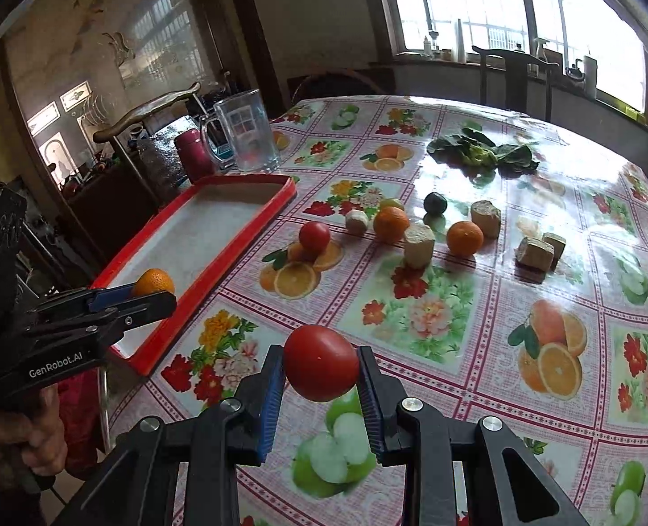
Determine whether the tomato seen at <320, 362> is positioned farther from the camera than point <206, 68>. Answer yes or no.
no
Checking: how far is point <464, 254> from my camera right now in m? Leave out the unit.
0.228
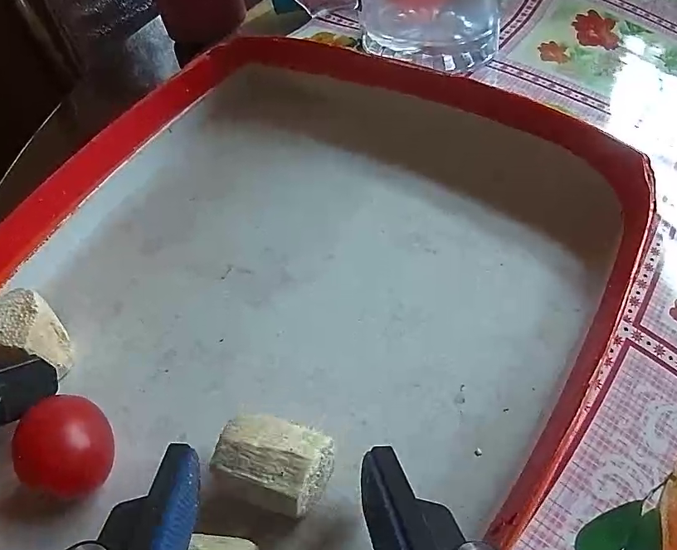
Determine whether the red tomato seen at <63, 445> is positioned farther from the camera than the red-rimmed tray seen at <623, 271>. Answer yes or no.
no
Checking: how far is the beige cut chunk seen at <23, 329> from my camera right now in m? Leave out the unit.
0.141
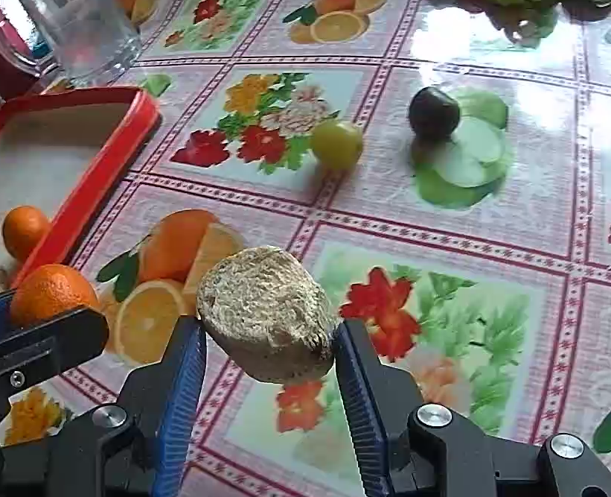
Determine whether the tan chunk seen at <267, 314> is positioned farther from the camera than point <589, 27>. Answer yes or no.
no
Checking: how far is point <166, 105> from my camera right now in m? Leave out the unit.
0.315
